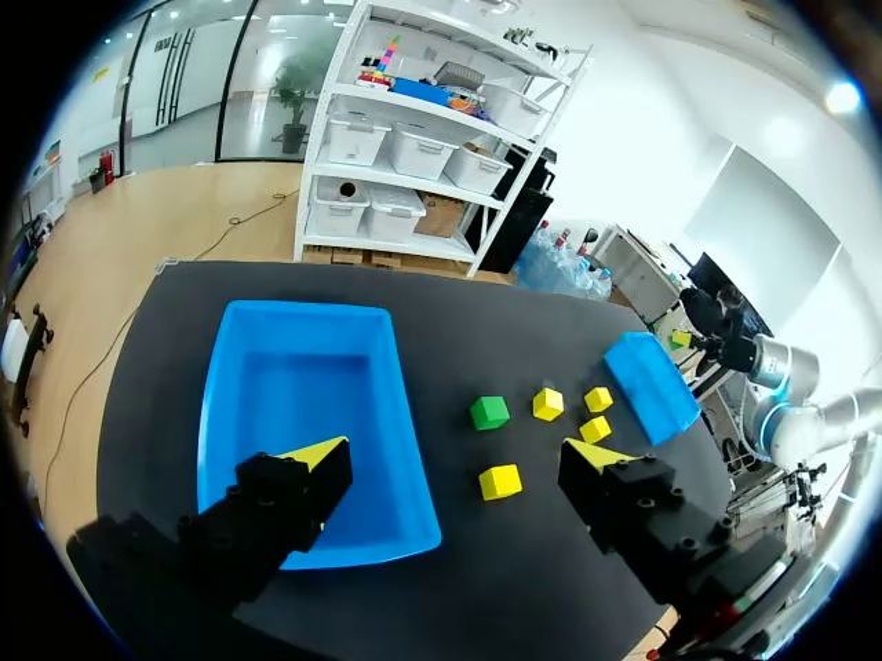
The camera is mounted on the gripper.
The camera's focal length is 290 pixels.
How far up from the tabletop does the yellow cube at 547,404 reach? It stands 2.9 cm high.
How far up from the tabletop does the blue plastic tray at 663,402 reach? It stands 7.3 cm high.
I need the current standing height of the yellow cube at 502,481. I'd say 2.7 cm.
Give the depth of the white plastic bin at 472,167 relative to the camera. It's roughly 132.3 cm from the lens.
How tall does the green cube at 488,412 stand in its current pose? Its top is 2.7 cm up.
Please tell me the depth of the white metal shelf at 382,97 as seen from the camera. The depth is 91.9 cm.
